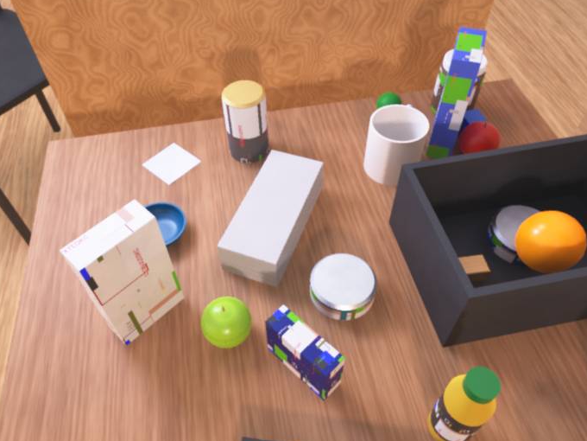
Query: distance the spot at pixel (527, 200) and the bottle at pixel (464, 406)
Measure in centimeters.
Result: 39.4
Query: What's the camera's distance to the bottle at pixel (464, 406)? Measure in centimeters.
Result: 46.4
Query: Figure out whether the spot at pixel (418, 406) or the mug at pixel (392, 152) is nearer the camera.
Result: spot at pixel (418, 406)
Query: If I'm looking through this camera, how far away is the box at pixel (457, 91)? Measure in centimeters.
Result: 71.3
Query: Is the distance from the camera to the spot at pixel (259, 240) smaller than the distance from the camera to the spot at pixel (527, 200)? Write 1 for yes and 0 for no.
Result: 1
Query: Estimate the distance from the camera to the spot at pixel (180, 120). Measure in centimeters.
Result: 106.0
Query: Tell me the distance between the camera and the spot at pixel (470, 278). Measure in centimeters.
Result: 65.7
